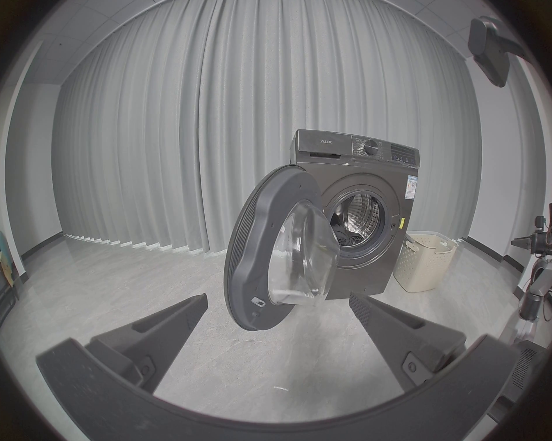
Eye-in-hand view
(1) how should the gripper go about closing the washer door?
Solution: Push the outer rim gently so it swings on its hinge, and keep pressing until it latches.
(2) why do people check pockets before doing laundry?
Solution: To avoid washing tissues, coins or keys
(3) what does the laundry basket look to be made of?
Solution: It looks like light beige plastic.
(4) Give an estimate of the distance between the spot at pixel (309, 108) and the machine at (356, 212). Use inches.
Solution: 30.5
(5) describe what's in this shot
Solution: A dark grey front-loading washing machine stands with its round door open in front of long grey curtains, with a beige basket beside it and the gripper's dark jaws in the foreground.
